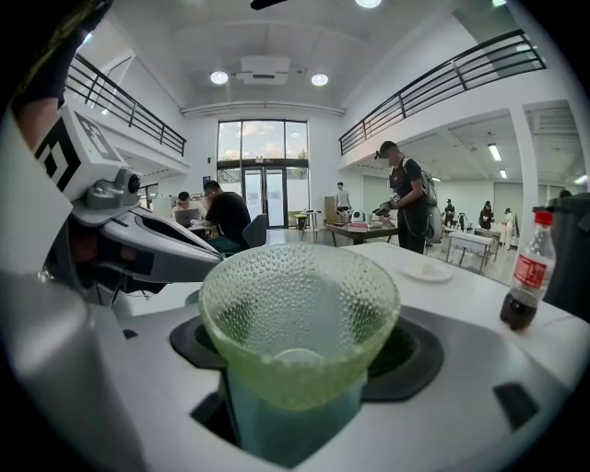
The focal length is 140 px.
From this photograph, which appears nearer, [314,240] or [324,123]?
[314,240]

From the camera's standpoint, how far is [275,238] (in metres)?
4.181

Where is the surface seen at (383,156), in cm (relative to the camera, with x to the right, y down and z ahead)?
(90.1, -82.2, 125.8)

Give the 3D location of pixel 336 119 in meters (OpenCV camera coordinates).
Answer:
(1.558, -4.711, 4.747)

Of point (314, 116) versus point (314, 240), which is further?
point (314, 116)

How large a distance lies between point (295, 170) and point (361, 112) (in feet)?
10.268

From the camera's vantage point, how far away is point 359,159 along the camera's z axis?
384.6cm

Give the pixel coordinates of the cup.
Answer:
(300, 318)

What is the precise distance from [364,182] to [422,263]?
6.113 metres

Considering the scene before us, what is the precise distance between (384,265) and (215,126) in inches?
252.32

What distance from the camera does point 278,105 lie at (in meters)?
3.985

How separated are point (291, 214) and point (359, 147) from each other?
3.360 meters

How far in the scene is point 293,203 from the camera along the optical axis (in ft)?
17.616

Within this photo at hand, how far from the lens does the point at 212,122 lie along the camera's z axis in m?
3.907

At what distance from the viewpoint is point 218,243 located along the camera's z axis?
143.2 centimetres

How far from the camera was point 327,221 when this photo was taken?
5254 mm

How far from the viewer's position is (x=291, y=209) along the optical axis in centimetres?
539.5

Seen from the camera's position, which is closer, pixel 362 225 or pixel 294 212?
pixel 362 225
